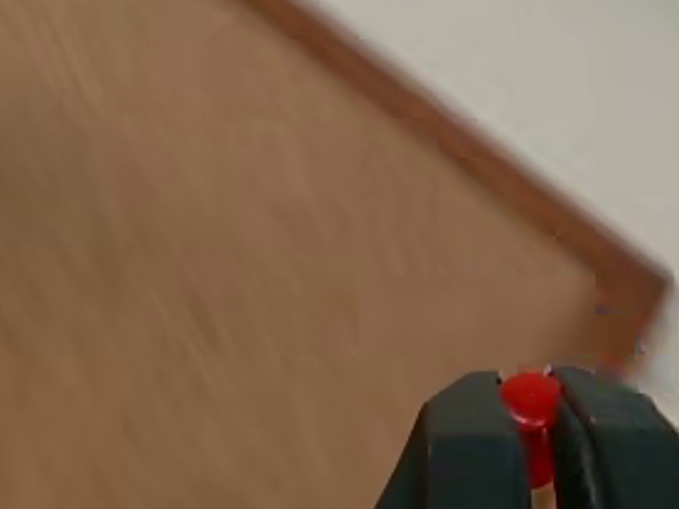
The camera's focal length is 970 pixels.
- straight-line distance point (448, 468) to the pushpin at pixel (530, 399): 2 centimetres.
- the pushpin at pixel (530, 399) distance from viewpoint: 9 centimetres.
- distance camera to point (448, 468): 7 centimetres.
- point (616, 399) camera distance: 9 centimetres.
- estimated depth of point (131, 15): 24 centimetres.
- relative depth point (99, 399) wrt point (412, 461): 9 centimetres.
